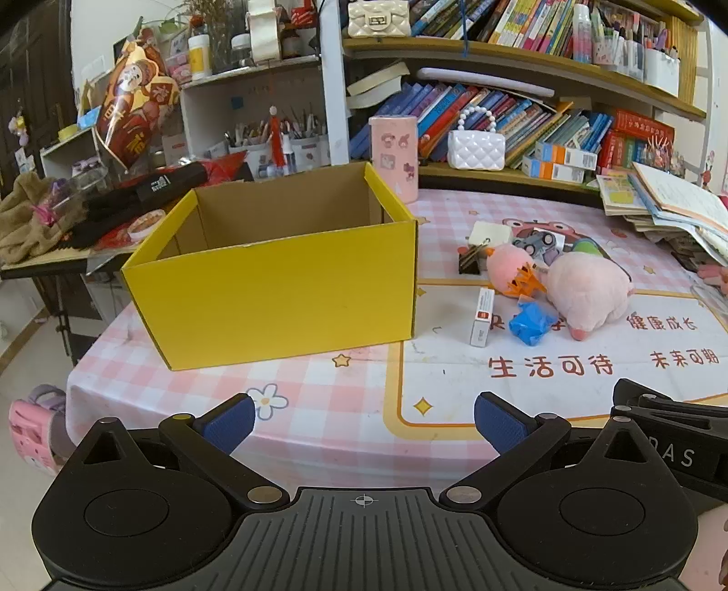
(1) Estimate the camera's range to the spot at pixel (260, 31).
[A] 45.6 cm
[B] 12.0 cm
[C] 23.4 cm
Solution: [A] 45.6 cm
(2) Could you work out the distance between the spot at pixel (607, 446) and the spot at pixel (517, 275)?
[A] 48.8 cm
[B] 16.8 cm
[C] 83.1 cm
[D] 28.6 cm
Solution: [D] 28.6 cm
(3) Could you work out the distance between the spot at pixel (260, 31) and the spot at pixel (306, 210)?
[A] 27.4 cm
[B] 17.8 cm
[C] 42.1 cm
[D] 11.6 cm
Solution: [C] 42.1 cm
